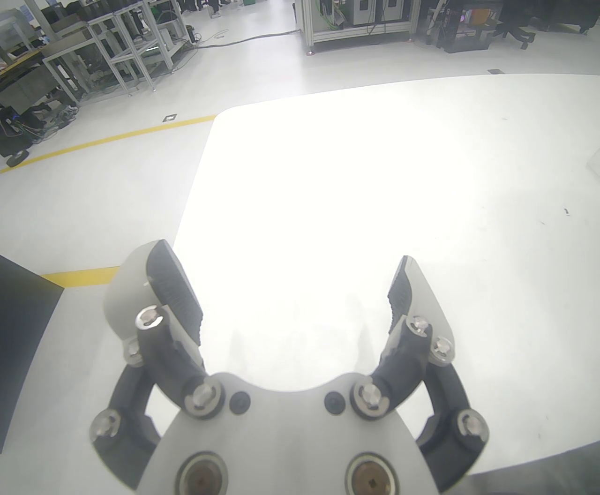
Which one is closer to the lens, the point at (67, 457) or the point at (154, 64), in this image?
=> the point at (67, 457)
Nearer to camera: the point at (488, 311), or the point at (194, 283)?
=> the point at (488, 311)
Quick one: depth of the point at (71, 41)? Roughly is fine.
=> 8 feet
How long would a straight line from the point at (194, 283) to the point at (154, 64) be? Roughly is fine.
=> 16 feet
Report the depth value at the point at (46, 225). Roughly is fine.
=> 5 feet
